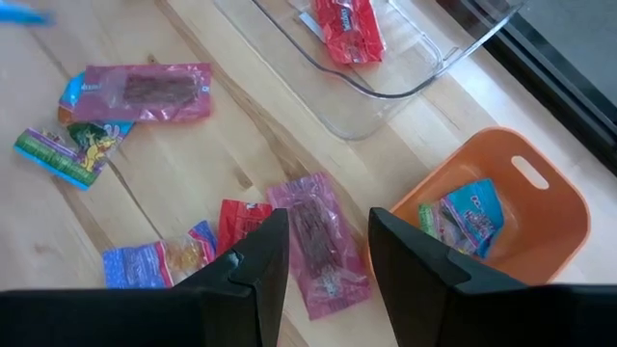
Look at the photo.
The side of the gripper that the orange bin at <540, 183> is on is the right.
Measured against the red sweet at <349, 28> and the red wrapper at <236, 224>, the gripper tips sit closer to the red wrapper.
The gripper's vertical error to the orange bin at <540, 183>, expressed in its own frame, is 40 mm down.
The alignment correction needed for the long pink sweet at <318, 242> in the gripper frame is 2 mm to the left and 89 mm down.
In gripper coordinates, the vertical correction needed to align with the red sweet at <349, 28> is 80 mm up.
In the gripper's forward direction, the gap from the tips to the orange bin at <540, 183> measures 135 mm.
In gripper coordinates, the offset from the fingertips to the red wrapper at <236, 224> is 69 mm to the left, 75 mm down and 132 mm forward.
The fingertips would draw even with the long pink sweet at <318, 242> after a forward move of 126 mm.
